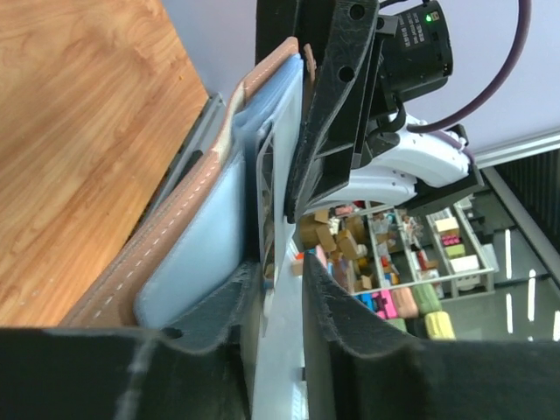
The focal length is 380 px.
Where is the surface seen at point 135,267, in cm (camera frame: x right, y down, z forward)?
(-3.1, 1.2, 8.0)

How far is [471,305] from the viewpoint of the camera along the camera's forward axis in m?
4.491

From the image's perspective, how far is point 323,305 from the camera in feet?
0.296

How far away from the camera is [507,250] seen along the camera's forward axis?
4.456 metres

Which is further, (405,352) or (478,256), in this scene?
(478,256)

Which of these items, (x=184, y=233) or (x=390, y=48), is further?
(x=390, y=48)

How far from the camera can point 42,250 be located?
28.4 cm

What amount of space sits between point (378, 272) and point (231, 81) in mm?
4142

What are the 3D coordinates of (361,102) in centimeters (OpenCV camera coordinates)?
(4.5, -5.9, 20.9)

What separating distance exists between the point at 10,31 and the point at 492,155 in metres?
0.779

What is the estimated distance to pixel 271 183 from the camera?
13.6 cm

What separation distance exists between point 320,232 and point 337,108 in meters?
4.363

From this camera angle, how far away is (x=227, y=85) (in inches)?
28.01

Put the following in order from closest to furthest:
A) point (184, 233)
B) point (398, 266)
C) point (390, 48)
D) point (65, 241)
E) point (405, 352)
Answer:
1. point (405, 352)
2. point (184, 233)
3. point (390, 48)
4. point (65, 241)
5. point (398, 266)

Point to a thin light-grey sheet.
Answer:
[282, 166]

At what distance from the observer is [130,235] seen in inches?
16.24

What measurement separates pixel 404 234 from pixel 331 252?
1.044 metres

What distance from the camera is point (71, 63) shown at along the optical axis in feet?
1.197
